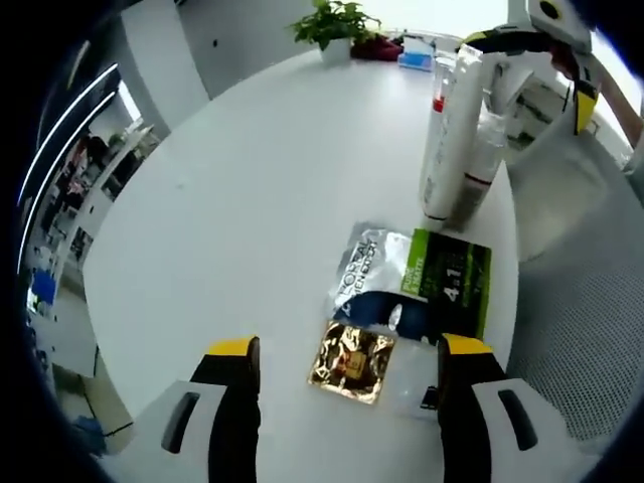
| the round white desk at (252, 192) depth | 11.3 in. |
| proximity winner the small gold foil sachet at (351, 360) vs the tall white tube at (448, 151) | The tall white tube. |
| point (184, 200) distance to camera | 12.4 in. |
| nearer item, point (336, 332) vs point (319, 168) | Point (336, 332). |
| viewer distance to point (459, 237) | 8.3 in. |
| point (188, 182) depth from viewpoint | 13.6 in. |
| point (337, 321) distance from lens | 7.3 in. |
